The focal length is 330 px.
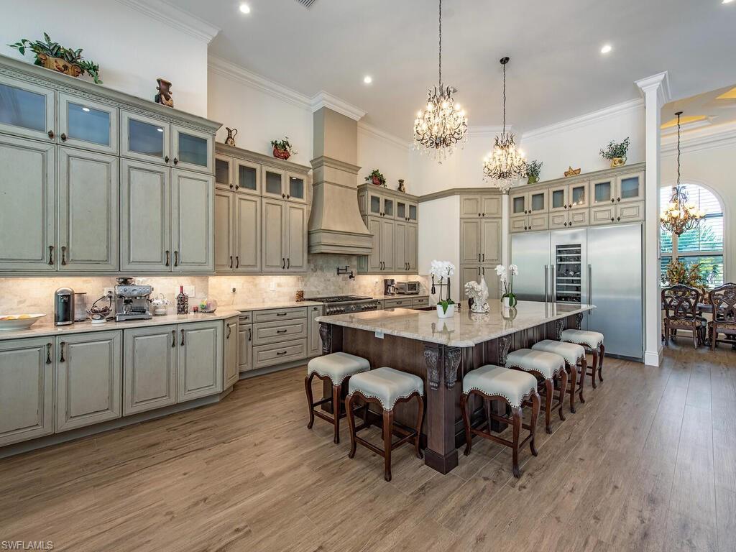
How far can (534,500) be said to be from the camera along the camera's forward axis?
2016mm

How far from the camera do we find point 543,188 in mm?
5922

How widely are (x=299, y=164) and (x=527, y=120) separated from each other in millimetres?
4407

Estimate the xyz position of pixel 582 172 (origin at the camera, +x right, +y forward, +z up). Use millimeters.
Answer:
(3949, 6051, 1912)

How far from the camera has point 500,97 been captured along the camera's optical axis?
5.42 meters

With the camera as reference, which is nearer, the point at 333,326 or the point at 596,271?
the point at 333,326

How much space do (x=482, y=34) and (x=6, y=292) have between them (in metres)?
5.52

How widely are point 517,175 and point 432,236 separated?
7.72ft

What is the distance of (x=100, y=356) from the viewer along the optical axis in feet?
9.20

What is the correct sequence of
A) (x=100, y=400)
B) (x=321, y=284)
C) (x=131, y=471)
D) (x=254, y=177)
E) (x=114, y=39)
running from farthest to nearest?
(x=321, y=284)
(x=254, y=177)
(x=114, y=39)
(x=100, y=400)
(x=131, y=471)

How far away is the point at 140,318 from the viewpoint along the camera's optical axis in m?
3.15

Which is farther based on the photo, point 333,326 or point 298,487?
point 333,326

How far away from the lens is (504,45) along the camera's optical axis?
4.12 metres

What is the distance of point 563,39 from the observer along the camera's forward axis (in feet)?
13.1

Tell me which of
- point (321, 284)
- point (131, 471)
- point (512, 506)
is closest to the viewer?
point (512, 506)

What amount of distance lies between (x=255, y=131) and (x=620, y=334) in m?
6.46

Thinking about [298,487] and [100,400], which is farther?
[100,400]

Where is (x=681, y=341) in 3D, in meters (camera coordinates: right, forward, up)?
(6.09, 6.38, -1.28)

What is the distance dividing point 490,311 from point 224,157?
150 inches

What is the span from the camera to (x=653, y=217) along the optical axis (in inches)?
190

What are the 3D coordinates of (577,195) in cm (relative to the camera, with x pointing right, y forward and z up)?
(357, 559, 138)

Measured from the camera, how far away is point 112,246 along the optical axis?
305cm

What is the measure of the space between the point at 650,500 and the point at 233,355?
3.78m
